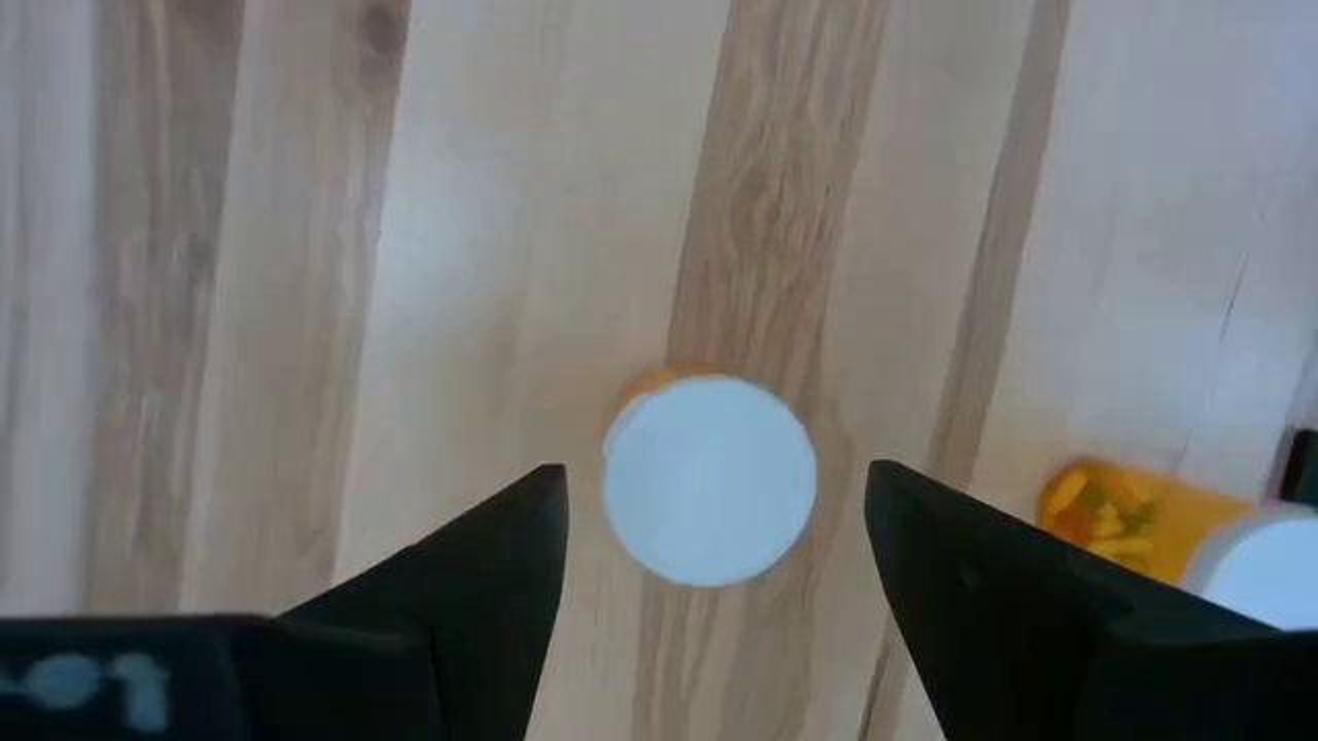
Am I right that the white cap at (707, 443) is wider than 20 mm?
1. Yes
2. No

1

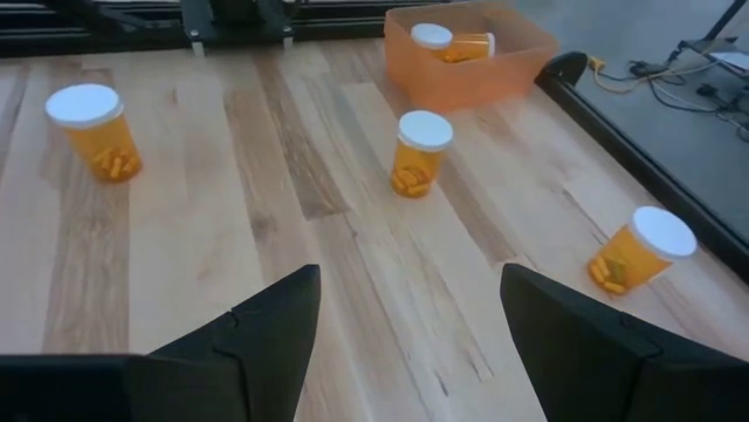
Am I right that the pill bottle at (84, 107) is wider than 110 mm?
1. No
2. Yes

1

